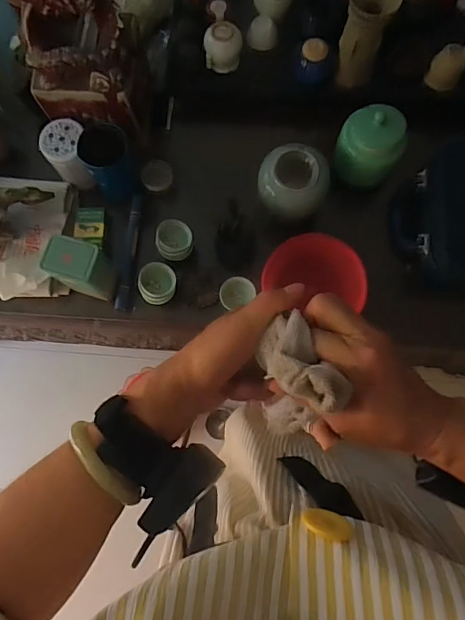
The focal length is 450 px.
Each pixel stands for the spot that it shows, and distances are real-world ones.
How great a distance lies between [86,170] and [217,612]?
75.7 centimetres

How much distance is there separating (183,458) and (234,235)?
0.494 metres

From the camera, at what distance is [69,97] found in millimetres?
778

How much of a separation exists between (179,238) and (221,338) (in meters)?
0.515

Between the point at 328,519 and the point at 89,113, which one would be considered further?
the point at 89,113

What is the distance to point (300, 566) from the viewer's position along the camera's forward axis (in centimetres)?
20.4

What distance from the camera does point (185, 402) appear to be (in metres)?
0.336

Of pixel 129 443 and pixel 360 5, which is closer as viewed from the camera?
pixel 129 443

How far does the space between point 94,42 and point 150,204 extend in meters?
0.281

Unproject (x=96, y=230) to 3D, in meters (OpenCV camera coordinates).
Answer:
(-0.255, -0.149, 0.846)

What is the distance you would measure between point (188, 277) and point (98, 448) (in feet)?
1.840

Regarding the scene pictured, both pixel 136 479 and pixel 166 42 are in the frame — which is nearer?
pixel 136 479

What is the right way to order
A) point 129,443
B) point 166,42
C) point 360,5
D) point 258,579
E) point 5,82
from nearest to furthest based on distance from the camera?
point 258,579
point 129,443
point 360,5
point 5,82
point 166,42

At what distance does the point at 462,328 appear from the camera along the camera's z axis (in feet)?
3.164

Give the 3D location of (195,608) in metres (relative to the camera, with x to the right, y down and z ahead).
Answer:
(-0.015, 0.120, 0.181)

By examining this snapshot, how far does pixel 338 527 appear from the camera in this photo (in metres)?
0.213

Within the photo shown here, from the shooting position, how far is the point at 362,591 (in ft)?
0.615

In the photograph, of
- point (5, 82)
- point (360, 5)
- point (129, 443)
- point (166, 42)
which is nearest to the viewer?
point (129, 443)

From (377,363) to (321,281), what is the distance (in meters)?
0.531

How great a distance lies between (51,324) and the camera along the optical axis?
3.417ft

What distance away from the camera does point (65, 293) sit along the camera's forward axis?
33.04 inches

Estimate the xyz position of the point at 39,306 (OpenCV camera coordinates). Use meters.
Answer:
(-0.389, -0.007, 0.906)

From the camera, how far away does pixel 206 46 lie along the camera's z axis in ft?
2.730
